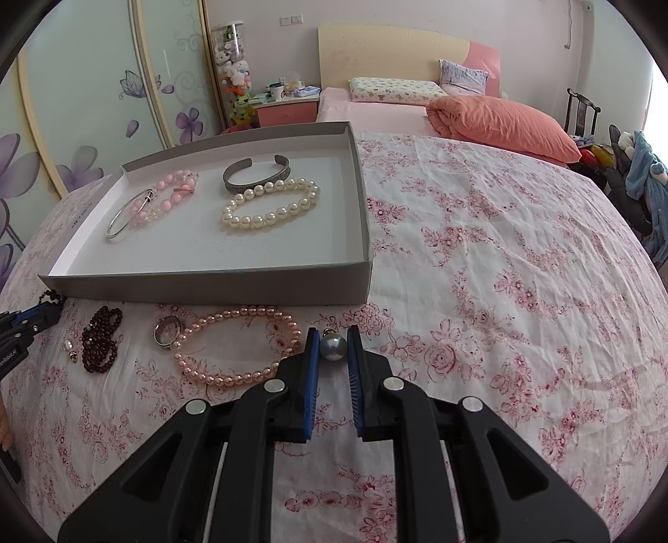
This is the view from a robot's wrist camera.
What distance separates the tray at (208, 288) from the metal cuff at (254, 175) in inches? No need to be exact. Leave out the unit.
6
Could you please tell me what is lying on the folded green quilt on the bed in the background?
The folded quilt on the bed is coral-orange, not green, and nothing appears to be lying on it.
Please determine whether the spot at (327, 75) is closer to the camera than the orange quilt at (500, 122).
no
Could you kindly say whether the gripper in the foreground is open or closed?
It is nearly closed, with its blue-tipped jaws around a small round silvery bead.
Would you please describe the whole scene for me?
A bedroom is seen from a gripper working over a surface covered in pink floral fabric, where bracelets lie both in and beside a shallow grey box with a white inside. Behind it are a bed with pink bedding, a small bedside cabinet and a clear container of soft toys. Pale green panels decorated with purple flowers and butterflies stand on the left.
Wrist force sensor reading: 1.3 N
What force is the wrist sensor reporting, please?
1.3 N
